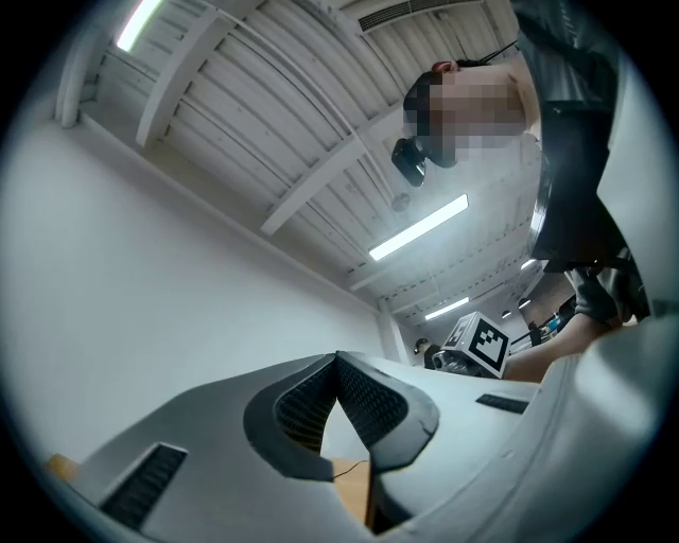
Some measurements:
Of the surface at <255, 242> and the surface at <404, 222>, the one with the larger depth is the surface at <404, 222>.
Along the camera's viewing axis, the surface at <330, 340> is 1.59 meters out.
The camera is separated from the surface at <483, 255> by 2.28 meters.
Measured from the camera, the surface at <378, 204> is 1.57 meters away.
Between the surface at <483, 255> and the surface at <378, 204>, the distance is 2.34 meters.
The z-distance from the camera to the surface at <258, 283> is 1.28 meters.
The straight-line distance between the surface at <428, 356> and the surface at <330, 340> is 1.12 meters.
